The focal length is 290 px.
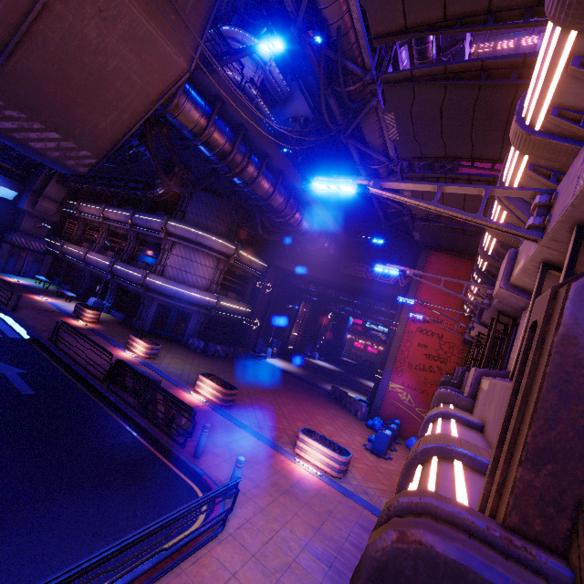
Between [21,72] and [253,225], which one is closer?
[21,72]

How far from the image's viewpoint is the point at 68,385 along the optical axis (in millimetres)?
11469

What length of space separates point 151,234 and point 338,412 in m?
20.3

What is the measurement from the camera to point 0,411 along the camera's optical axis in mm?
8586

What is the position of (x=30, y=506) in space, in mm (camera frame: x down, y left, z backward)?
(4436, 5396, -6027)

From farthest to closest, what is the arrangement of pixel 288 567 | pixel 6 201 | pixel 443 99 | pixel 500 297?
pixel 6 201 > pixel 443 99 > pixel 288 567 > pixel 500 297

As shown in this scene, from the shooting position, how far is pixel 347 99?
34.7 ft

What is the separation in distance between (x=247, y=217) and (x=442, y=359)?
19015mm

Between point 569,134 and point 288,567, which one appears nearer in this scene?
point 569,134

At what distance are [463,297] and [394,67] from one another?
36.3 feet

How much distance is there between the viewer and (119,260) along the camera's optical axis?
2561cm

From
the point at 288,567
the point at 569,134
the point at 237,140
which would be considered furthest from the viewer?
the point at 237,140

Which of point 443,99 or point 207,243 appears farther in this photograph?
point 207,243

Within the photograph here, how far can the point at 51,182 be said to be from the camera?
28625mm

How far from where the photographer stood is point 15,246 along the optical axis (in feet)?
94.0

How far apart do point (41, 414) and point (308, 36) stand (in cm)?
1465

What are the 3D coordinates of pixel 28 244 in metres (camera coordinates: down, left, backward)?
(-4.84, 26.58, -29.48)

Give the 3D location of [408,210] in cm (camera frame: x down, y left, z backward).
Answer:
(-532, -758, -1902)

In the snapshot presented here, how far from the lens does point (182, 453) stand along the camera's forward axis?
30.5ft

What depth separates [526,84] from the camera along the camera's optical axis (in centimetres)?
685

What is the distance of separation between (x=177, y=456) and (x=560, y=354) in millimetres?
10493

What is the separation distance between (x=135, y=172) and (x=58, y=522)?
1064 inches

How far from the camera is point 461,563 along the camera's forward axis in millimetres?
690
